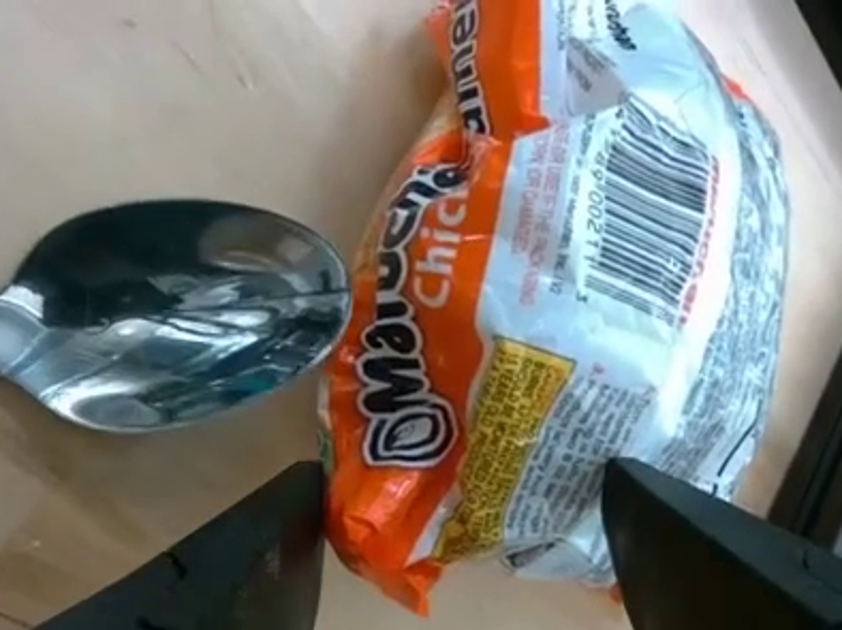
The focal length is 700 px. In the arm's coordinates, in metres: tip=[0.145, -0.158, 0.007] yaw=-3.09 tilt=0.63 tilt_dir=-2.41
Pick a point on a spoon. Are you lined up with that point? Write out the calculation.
Spoon: pixel (142, 344)
Going straight down, the gripper lands at: (482, 498)
Offset right in the image ≈ -0.049 m
Offset up in the image ≈ 0.023 m
Image right, in the arm's axes = (cos(yaw), sin(yaw)) = (cos(-3.09), sin(-3.09)) = (-0.999, -0.052)
Image up, in the arm's axes = (-sin(yaw), cos(yaw)) = (0.052, -0.999)
Move = offset right · image right + offset up · image up = -0.049 · (-0.999, -0.052) + 0.023 · (0.052, -0.999) = (0.050, -0.020) m
Target = tip + move = (0.145, -0.158) + (0.050, -0.020) = (0.195, -0.178) m
Distance to move = √(0.050² + (-0.020)²) = 0.054 m
Lined up (within 0.02 m)? 0.054 ≥ 0.02, so no
